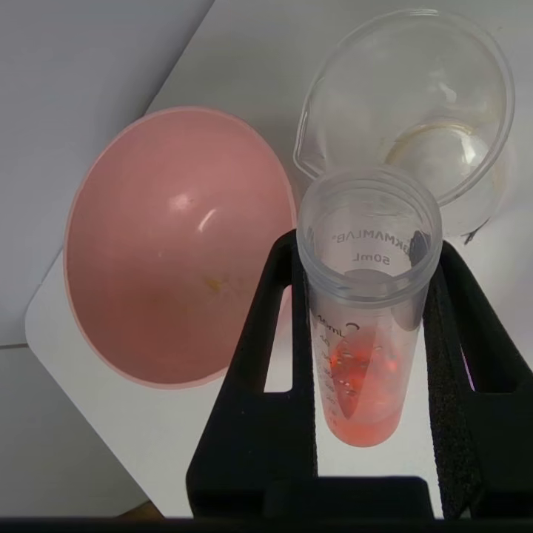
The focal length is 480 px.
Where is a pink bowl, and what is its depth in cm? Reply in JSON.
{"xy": [182, 213], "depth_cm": 31.4}
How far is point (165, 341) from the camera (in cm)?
29.0
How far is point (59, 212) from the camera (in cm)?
35.4
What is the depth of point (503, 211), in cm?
26.7
